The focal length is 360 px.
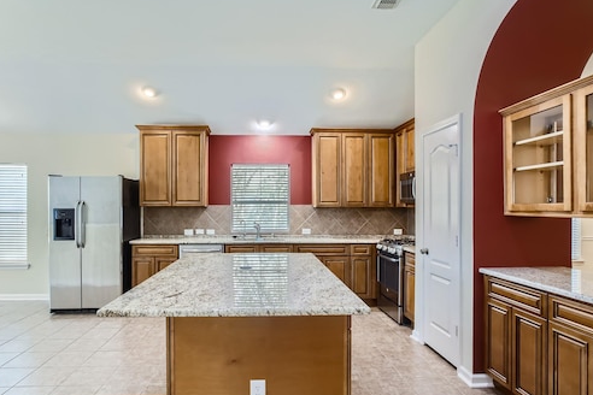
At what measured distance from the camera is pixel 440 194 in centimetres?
324

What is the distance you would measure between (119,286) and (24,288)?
5.63 ft

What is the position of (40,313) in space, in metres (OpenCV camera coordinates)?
(-3.31, 1.50, 4.46)

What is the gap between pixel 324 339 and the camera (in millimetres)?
1901

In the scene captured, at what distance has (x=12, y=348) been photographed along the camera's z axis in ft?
10.9

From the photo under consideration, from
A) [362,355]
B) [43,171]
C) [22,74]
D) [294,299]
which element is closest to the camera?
[294,299]

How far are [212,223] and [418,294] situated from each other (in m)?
3.17

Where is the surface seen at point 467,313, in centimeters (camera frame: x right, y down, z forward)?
(129, 89, 283)

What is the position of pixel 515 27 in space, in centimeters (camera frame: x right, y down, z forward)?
(149, -117, 263)

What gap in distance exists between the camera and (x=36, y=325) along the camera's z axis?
401 centimetres

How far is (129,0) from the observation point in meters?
2.87

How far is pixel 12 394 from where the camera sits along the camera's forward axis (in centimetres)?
245

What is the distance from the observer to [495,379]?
2598mm

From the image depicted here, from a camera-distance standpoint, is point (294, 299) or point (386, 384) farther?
point (386, 384)

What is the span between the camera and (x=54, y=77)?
4.38 meters

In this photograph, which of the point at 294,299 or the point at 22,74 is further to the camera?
the point at 22,74

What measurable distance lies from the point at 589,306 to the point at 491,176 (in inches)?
45.3

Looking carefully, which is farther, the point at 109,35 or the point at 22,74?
the point at 22,74

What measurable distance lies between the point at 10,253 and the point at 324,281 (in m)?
5.21

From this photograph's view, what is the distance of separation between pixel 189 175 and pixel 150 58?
5.54 ft

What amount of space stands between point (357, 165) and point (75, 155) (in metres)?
4.17

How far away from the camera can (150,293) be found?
1.82 meters

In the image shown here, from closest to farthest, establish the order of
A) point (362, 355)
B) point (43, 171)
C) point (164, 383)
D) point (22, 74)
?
point (164, 383) → point (362, 355) → point (22, 74) → point (43, 171)
